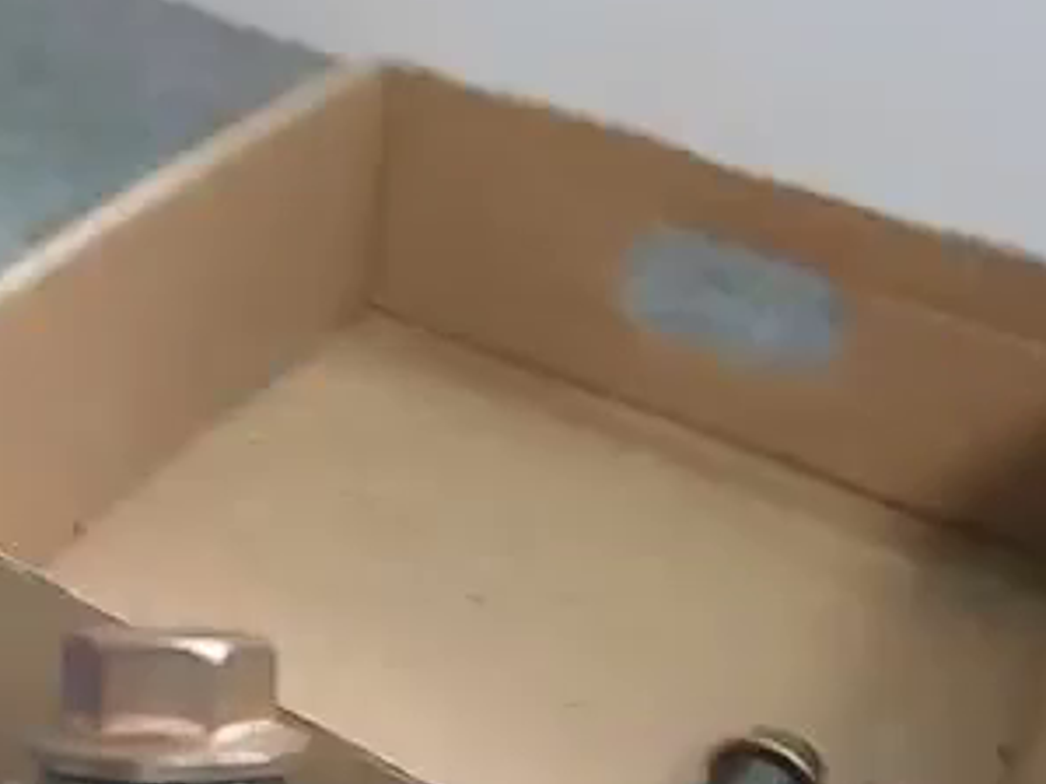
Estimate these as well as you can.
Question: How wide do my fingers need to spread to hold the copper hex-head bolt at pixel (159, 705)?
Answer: About 11 mm.

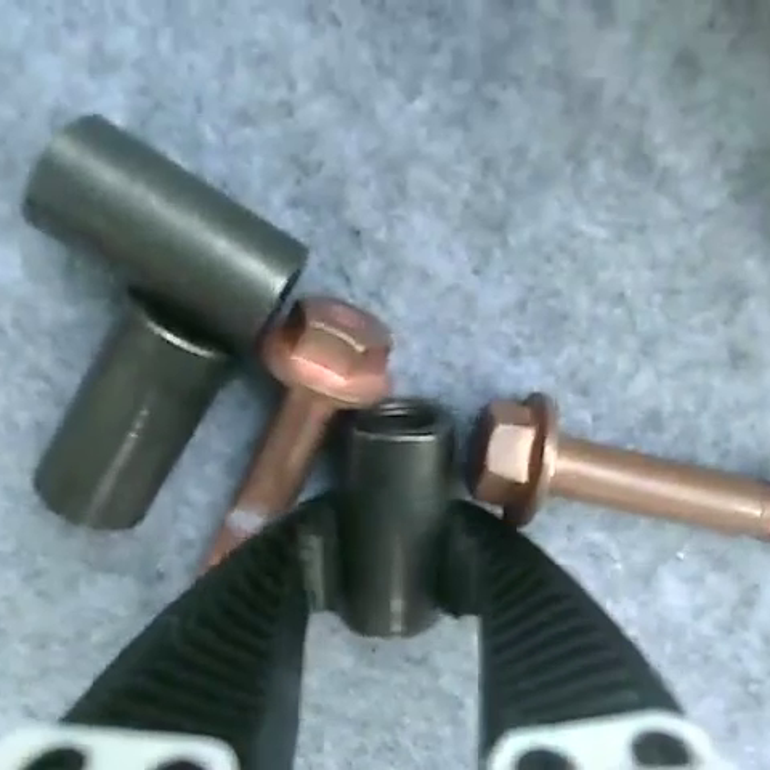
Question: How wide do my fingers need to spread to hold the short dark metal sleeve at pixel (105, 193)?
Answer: About 17 mm.

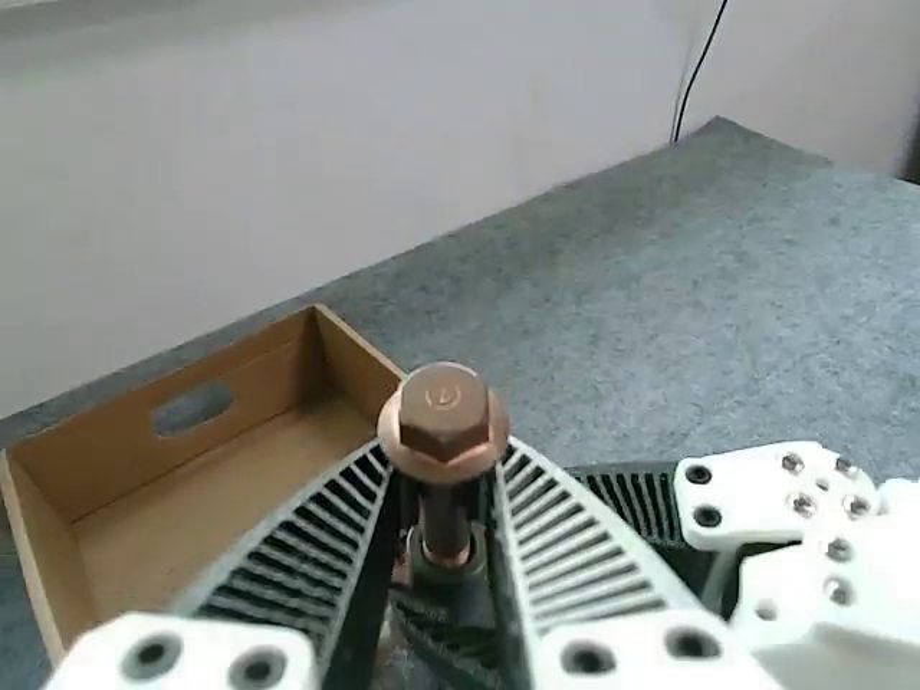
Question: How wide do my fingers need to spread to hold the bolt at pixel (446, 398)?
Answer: About 14 mm.

